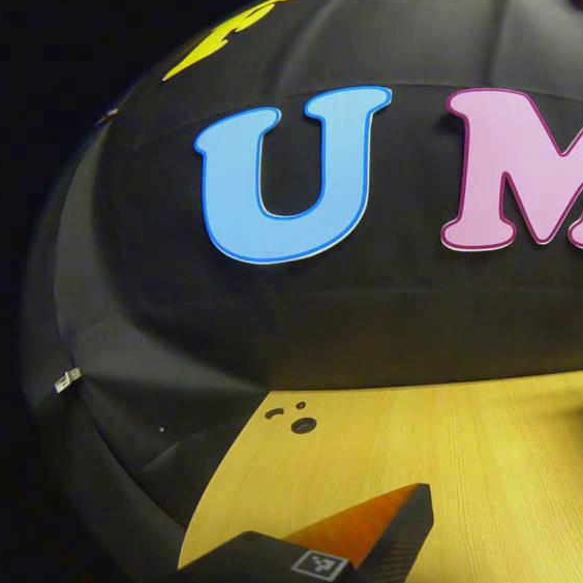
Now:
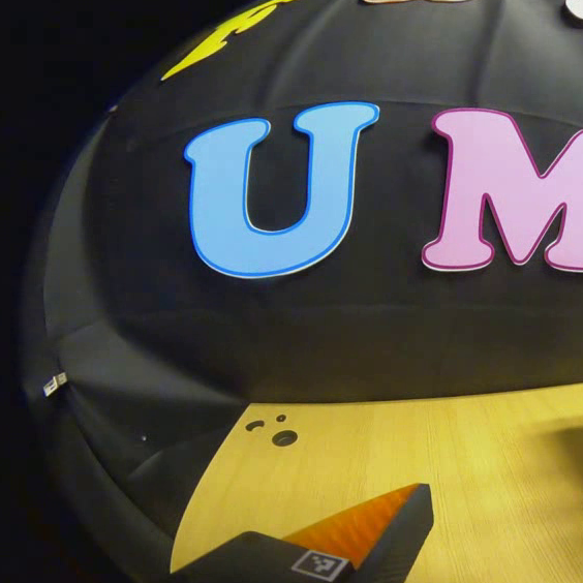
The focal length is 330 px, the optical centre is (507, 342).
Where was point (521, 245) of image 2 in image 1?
[543, 224]
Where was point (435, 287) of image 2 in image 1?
[456, 269]
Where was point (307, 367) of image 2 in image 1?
[327, 353]
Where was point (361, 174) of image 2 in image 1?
[375, 156]
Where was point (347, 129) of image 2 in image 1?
[360, 113]
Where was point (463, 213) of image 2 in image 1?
[483, 192]
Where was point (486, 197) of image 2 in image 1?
[506, 176]
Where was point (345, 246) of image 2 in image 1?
[362, 228]
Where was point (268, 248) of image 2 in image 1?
[283, 233]
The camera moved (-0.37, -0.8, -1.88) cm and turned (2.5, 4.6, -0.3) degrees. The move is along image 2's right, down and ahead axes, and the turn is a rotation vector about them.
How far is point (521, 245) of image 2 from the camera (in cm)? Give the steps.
In image 1: (543, 224)
Lens distortion: too large to triangulate
Depth by eye ≈ 52.2 cm
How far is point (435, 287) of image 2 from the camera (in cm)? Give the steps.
In image 1: (456, 269)
Lens distortion: too large to triangulate
Depth by eye ≈ 52.2 cm
